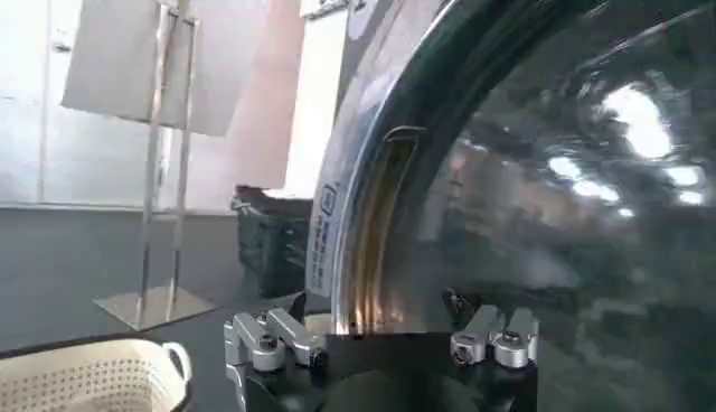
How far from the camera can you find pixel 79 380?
2.320 ft

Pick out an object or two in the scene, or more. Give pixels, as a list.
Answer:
- sign stand (157, 168)
- door (559, 202)

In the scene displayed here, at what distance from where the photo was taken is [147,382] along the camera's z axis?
2.407ft

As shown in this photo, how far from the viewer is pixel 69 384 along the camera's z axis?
698 mm
